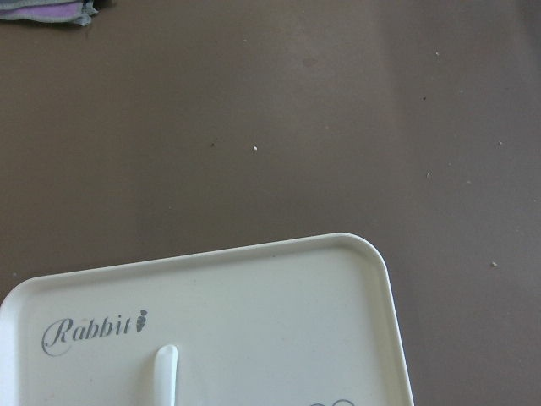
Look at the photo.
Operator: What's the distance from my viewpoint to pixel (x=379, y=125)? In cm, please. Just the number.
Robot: 33.0
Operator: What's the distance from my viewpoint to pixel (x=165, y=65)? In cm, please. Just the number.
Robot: 35.5
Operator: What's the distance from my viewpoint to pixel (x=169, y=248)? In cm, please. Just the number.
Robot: 32.2
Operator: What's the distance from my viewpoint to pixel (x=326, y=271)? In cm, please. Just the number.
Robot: 30.7
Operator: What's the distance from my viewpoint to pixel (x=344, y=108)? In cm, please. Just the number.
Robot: 33.5
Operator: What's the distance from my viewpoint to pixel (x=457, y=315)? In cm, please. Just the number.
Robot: 29.7
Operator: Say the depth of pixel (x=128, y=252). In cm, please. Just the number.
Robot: 32.3
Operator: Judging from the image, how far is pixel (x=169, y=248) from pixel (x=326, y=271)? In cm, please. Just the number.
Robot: 12.9
